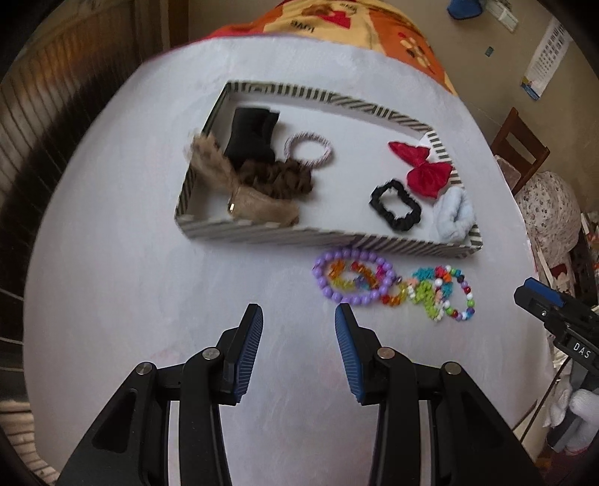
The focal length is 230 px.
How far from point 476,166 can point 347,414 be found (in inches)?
20.15

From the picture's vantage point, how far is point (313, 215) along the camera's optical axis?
0.22 m

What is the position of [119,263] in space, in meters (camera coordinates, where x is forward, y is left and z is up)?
(0.163, 0.164, -0.012)

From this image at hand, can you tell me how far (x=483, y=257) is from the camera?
0.859 ft

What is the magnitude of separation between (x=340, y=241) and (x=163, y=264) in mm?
154

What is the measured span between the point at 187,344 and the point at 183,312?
0.03m

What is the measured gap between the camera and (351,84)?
31.5 cm

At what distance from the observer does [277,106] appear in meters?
0.28

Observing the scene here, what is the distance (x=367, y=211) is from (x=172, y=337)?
0.730 feet

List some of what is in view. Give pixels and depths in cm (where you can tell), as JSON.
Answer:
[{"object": "pale blue scrunchie", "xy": [455, 219], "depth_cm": 22.2}, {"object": "red bow", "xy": [423, 168], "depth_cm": 26.9}, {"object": "brown scrunchie", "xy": [277, 180], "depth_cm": 20.3}, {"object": "striped-rim tray", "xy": [285, 236], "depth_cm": 18.4}, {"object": "black pouch", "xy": [251, 135], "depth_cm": 20.0}, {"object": "multicolour bead bracelet", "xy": [462, 295]}]

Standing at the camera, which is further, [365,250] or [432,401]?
[365,250]

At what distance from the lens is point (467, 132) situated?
38.1 cm

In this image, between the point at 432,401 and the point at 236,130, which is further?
the point at 236,130

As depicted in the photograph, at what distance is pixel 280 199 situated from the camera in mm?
187

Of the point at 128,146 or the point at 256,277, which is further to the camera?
the point at 128,146

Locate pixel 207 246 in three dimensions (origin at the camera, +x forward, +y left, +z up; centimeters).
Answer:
(18.7, 8.0, 0.4)

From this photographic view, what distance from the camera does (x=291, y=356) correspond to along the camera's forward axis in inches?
6.65

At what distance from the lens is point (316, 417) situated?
152mm
